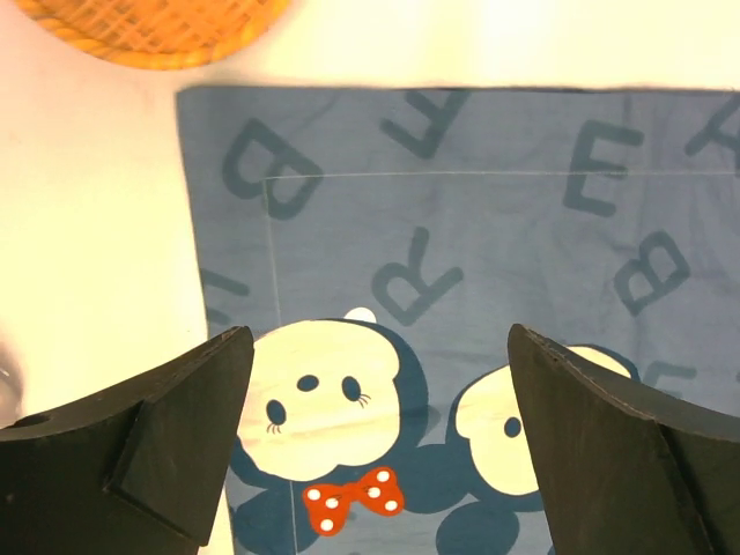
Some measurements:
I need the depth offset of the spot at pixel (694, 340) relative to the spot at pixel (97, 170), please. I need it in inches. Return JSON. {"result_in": 3.0}
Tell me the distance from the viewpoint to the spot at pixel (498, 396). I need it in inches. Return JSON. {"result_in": 13.5}
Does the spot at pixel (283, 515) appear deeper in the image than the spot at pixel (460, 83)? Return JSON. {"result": true}
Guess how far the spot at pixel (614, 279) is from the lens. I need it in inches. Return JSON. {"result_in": 12.8}
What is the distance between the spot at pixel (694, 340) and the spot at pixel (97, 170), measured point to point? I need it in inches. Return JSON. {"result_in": 17.2}
